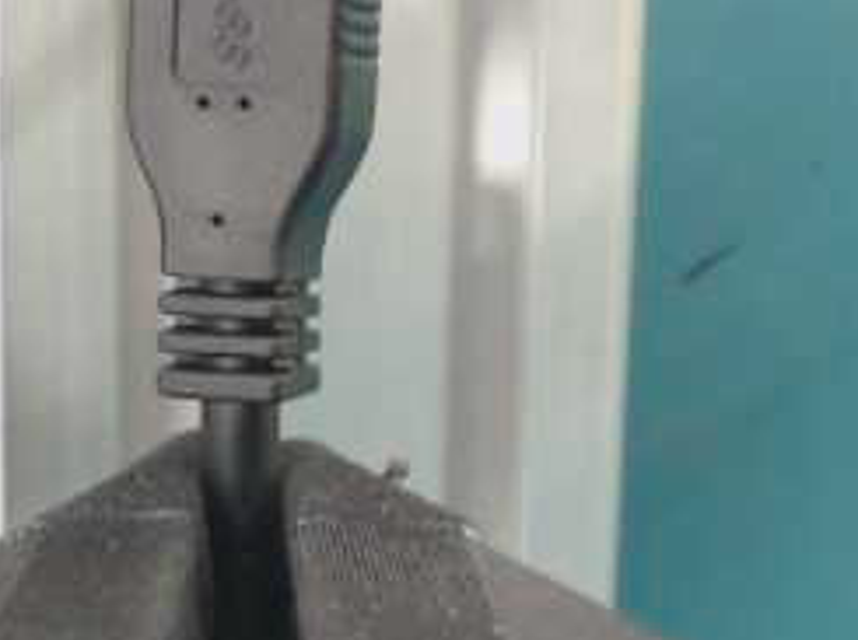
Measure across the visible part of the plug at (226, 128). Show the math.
Real span ≈ 1.4 cm
Endpoints: (130, 123), (368, 136)
Apparent span = √((368 − 130)² + (136 − 123)²) = 238 px
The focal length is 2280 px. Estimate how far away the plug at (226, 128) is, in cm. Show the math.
Distance from the camera = focal length × real span / apparent span = 2280 × 1.4 / 238 = 13.4 cm
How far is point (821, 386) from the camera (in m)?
0.25
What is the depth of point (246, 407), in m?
0.14
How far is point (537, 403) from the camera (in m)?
0.20
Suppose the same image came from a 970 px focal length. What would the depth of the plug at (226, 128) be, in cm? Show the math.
Distance from the camera = focal length × real span / apparent span = 970 × 1.4 / 238 = 5.7 cm
